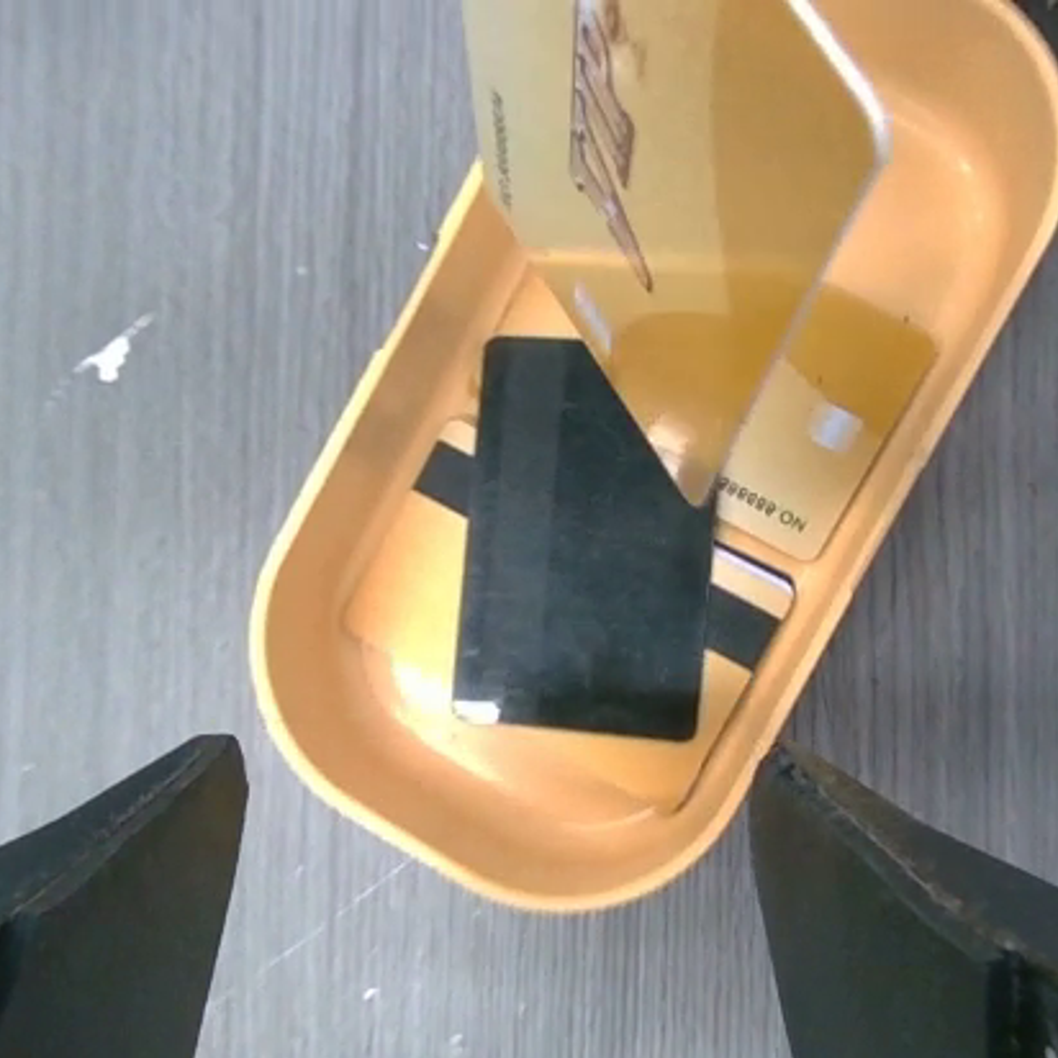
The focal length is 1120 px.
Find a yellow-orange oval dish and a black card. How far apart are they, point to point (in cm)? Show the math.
Yellow-orange oval dish: pixel (324, 692), depth: about 24.4 cm
Black card: pixel (584, 553), depth: about 24.2 cm
Offset across the image: about 6.4 cm
Depth offset = 24.4 - 24.2 = 0.2 cm
Straight-line distance = sqrt(offset across the image^2 + depth offset^2) = sqrt(6.4^2 + 0.2^2) = 6.4 cm
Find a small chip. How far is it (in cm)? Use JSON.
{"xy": [835, 412], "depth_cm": 23.4}
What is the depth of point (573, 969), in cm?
24.9
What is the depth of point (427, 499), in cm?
25.0
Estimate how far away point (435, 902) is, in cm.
25.6
